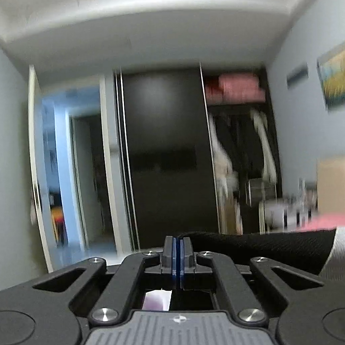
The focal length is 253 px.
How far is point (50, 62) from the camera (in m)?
2.347
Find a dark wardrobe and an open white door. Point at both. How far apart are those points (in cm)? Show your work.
Dark wardrobe: at (164, 146), depth ≈ 280.5 cm
Open white door: at (35, 160), depth ≈ 198.7 cm
Offset across the image ≈ 113.8 cm
Depth offset = 280.5 − 198.7 = 81.8 cm
Straight-line distance = √(offset across the image² + depth offset²) = √(113.8² + 81.8²) = 140.1 cm
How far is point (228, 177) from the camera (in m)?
2.948
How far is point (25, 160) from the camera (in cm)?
225.6
